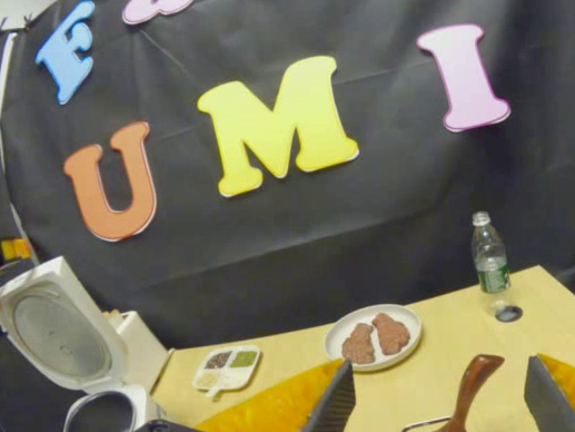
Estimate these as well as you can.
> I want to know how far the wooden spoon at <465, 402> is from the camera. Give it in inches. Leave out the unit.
10.4
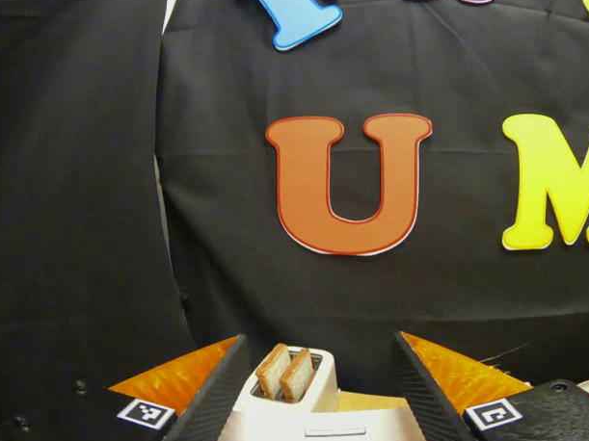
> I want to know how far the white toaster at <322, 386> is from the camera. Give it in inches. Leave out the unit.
15.3
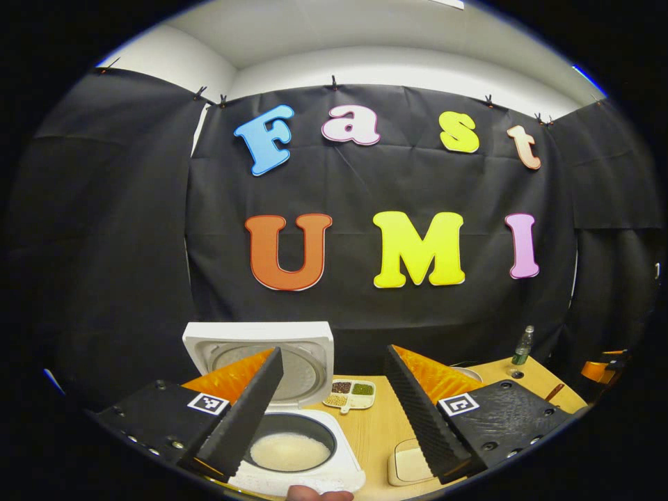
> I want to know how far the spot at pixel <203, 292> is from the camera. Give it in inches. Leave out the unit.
29.5
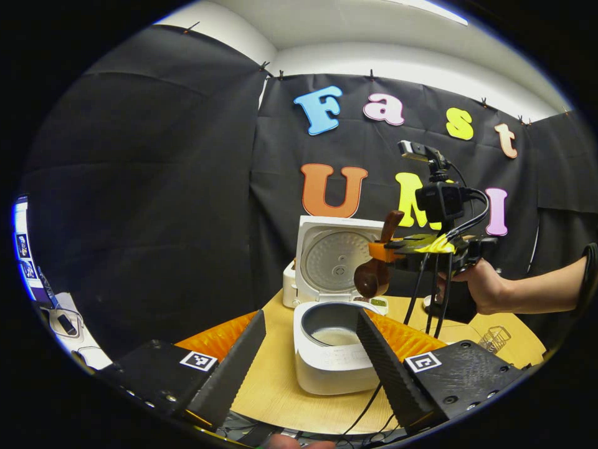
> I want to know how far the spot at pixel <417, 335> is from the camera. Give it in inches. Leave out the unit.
3.3
